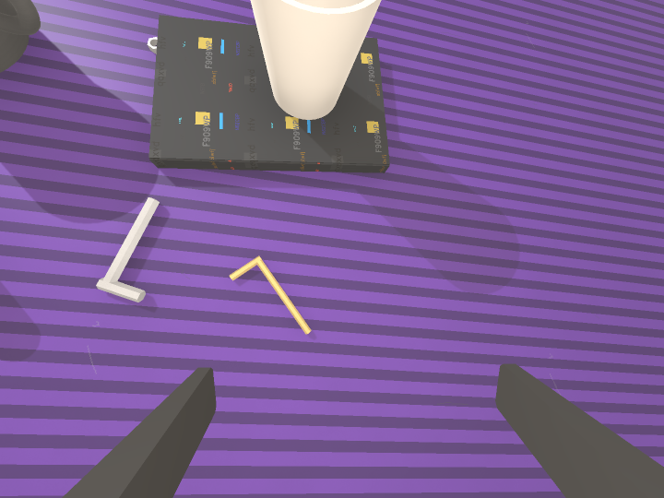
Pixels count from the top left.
Question: How far is it from the cup at x=311, y=49 over to the nut at x=152, y=43, in centimetres?
Answer: 15.6 cm

Question: Quick one: depth of the cup at x=311, y=49, in centimetres?
Answer: 14.0 cm

Question: Estimate the camera's range to the surface at x=613, y=88. In centimetres, please.
Answer: 28.5 cm

Question: Need depth of the book at x=243, y=113 from the camera. In centimetres, please.
Answer: 20.0 cm

Question: Distance from camera to the surface at x=328, y=243: does it exceed 9 cm?
Answer: Yes

